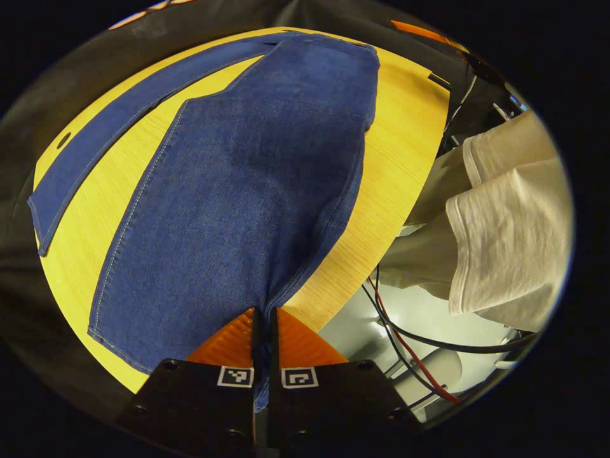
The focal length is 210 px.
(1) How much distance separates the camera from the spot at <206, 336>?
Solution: 0.118 m
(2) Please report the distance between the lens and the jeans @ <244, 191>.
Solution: 0.146 m
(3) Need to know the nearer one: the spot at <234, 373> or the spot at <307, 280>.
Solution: The spot at <234, 373>
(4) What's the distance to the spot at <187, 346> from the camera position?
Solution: 0.114 m
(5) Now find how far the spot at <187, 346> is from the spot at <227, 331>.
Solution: 0.063 m
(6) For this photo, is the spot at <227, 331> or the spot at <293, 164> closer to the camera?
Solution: The spot at <227, 331>
